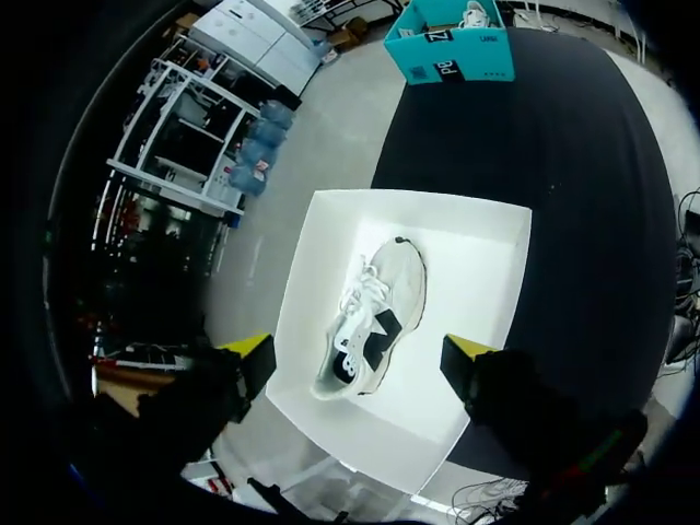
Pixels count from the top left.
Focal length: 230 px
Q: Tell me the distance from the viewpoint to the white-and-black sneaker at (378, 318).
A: about 33.0 centimeters
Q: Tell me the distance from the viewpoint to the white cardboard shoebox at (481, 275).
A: about 31.9 centimeters
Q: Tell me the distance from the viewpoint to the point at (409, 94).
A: about 47.8 centimeters
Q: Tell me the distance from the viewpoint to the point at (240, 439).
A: about 182.5 centimeters
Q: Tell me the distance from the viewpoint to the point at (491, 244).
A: about 31.5 centimeters
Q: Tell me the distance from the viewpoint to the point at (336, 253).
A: about 42.3 centimeters
